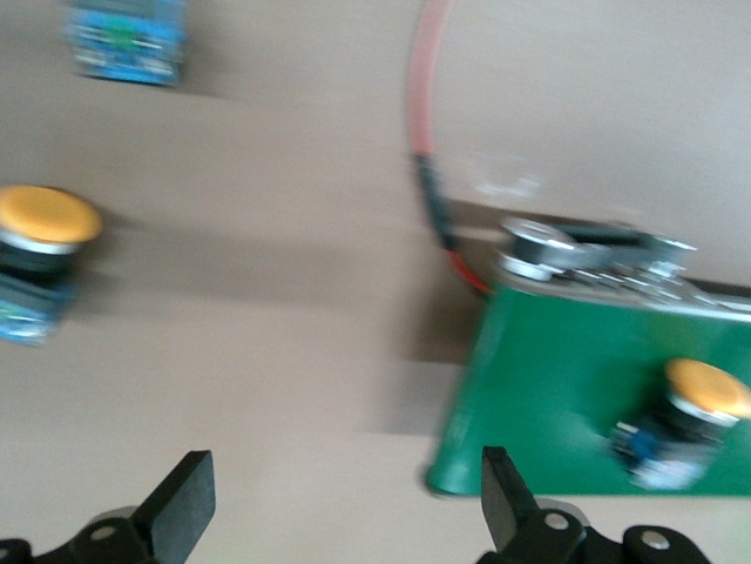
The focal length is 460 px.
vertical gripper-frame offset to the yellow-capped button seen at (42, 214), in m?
0.092 up
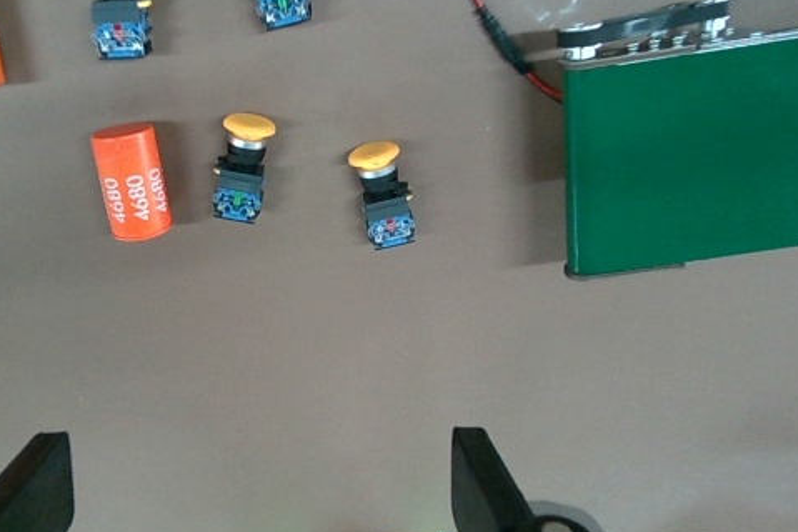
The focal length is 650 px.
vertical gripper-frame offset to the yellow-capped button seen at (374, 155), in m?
0.067 up
